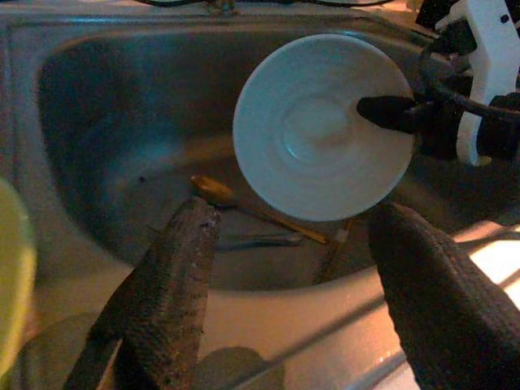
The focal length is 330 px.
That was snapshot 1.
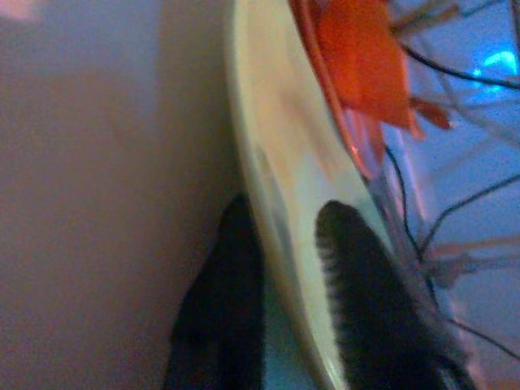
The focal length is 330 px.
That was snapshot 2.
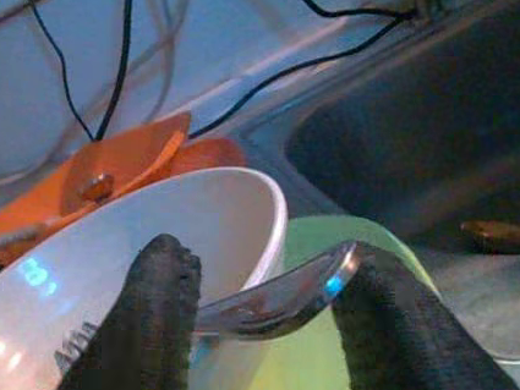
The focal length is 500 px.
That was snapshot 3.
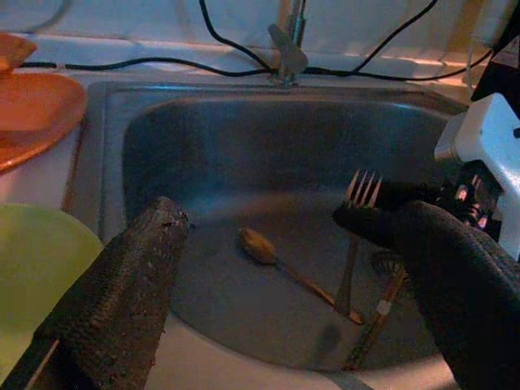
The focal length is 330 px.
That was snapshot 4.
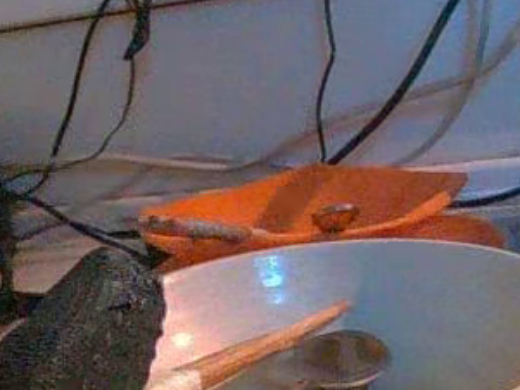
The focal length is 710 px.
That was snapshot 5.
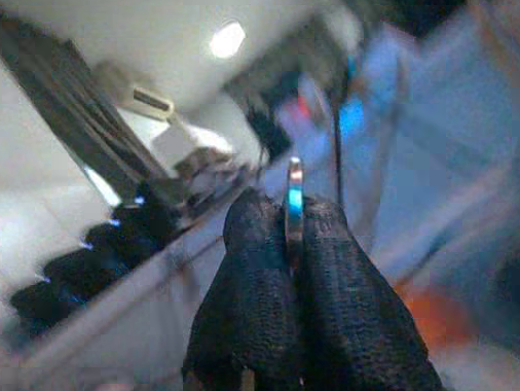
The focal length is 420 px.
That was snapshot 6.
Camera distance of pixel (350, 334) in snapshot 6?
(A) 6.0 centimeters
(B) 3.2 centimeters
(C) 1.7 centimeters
(A)
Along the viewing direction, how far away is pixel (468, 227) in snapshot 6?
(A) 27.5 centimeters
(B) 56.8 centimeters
(B)
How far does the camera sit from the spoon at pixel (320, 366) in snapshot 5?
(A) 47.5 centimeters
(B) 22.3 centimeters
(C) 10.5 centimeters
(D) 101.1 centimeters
(B)
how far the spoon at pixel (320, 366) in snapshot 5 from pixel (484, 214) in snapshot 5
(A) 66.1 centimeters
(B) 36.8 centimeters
(B)
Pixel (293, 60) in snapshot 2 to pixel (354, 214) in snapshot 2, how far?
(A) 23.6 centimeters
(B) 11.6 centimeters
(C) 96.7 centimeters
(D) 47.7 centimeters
(B)
